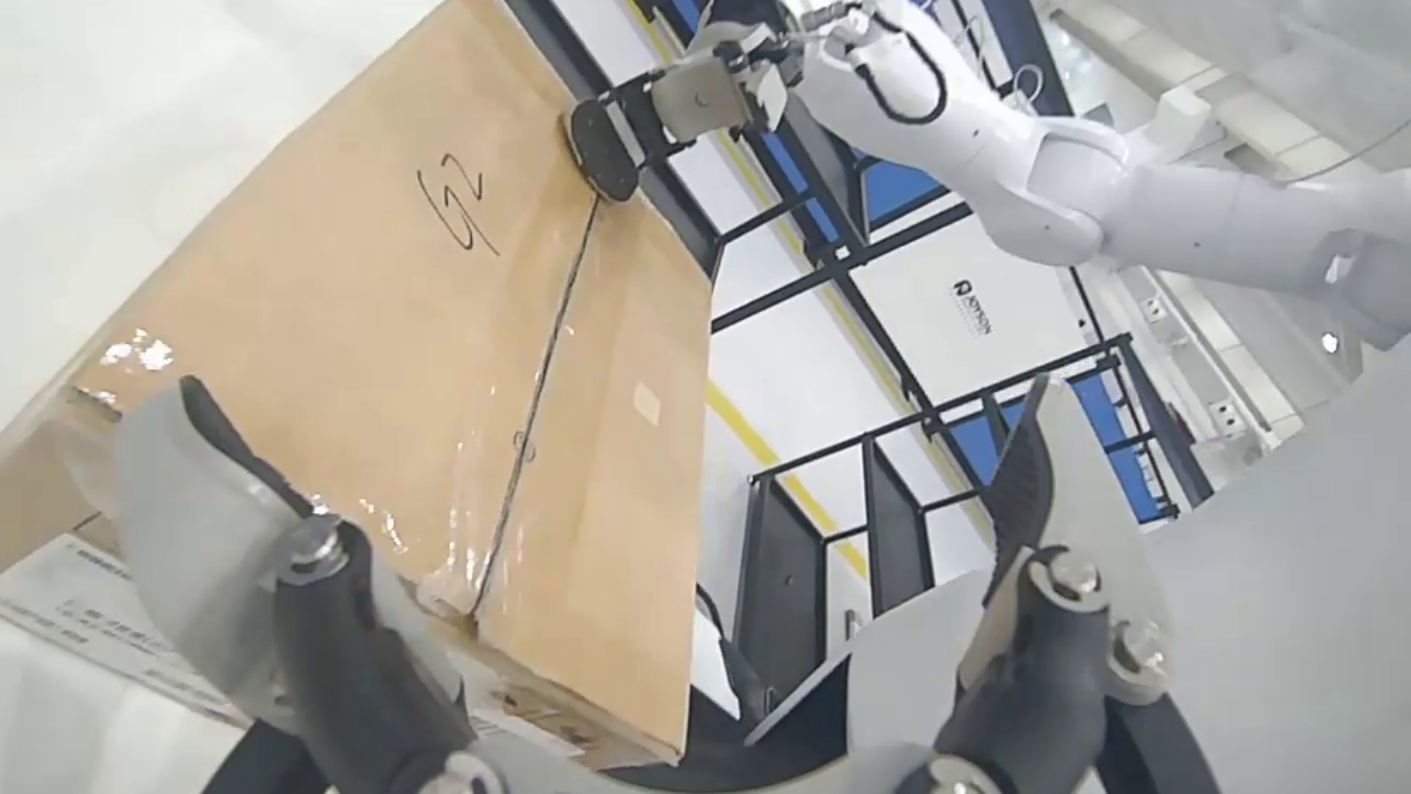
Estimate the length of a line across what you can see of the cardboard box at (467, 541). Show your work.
Actual span ≈ 23.3 cm
Endpoints: (172, 255), (681, 750)
Span in pixels = √((681 − 172)² + (750 − 255)²) = 710 px
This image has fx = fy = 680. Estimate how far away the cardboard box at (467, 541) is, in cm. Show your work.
Depth = focal length × actual span ÷ span in pixels = 680 × 23.3 ÷ 710 = 22.3 cm
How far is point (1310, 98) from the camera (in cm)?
412.9
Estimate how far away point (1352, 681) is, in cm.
32.8
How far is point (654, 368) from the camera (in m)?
0.358
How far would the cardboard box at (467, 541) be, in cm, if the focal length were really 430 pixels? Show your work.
Depth = focal length × actual span ÷ span in pixels = 430 × 23.3 ÷ 710 = 14.1 cm
